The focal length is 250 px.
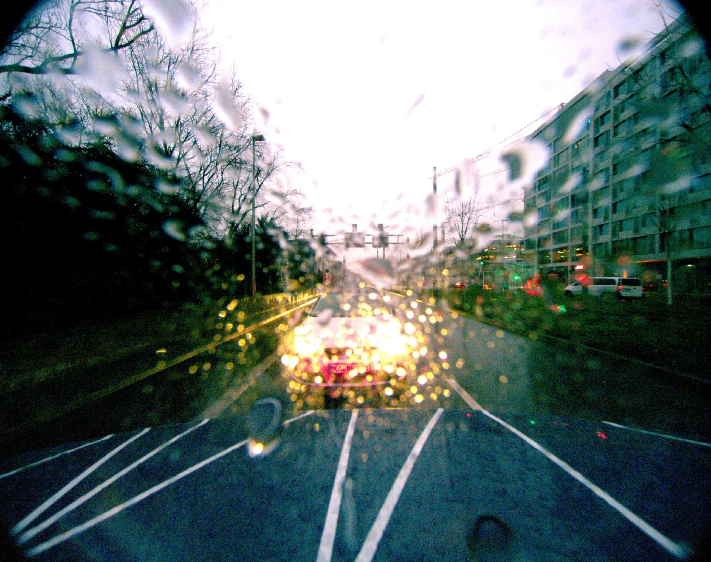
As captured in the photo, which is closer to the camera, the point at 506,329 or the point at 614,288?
the point at 506,329

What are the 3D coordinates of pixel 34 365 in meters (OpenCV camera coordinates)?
(-4.60, 1.17, 3.57)

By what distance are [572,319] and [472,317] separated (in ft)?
11.6

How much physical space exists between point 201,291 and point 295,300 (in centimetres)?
895

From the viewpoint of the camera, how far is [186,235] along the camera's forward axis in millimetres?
10299

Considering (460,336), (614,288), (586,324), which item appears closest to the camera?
(460,336)

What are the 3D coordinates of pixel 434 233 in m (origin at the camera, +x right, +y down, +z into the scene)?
(5.84, -3.76, 18.87)

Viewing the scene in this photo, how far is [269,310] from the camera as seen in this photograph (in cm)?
1285

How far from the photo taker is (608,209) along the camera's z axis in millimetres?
37635

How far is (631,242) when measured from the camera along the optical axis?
34.4 meters

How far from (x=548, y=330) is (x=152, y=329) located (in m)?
10.1

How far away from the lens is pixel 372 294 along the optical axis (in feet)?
19.1

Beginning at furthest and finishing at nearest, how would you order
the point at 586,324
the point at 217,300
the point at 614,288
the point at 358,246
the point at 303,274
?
1. the point at 303,274
2. the point at 358,246
3. the point at 614,288
4. the point at 217,300
5. the point at 586,324

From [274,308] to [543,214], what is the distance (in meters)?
62.2

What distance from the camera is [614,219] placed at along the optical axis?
36.6 m

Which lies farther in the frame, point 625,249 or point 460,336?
point 625,249

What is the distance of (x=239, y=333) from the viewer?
7.94 meters

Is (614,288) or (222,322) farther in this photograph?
(614,288)

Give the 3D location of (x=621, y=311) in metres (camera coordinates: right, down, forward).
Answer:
(11.87, 1.22, 11.19)

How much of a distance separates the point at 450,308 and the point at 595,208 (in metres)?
44.5

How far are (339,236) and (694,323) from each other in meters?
25.2

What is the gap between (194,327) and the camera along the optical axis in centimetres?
705

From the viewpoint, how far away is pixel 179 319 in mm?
6486
